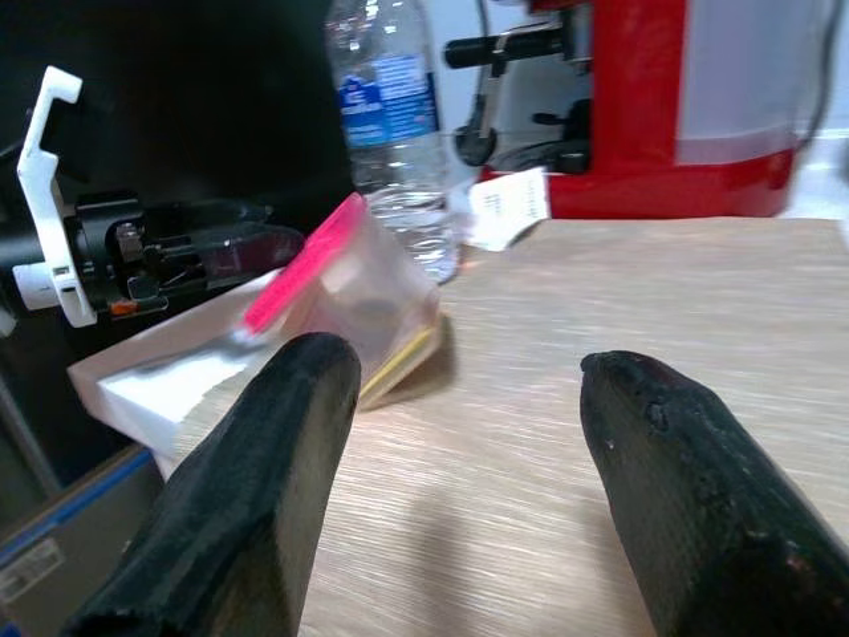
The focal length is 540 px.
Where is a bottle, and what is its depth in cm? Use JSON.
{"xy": [378, 39], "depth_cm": 30.5}
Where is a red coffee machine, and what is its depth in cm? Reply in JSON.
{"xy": [685, 129], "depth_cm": 39.6}
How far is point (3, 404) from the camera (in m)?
0.411
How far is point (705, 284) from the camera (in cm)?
32.3
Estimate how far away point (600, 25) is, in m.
0.398
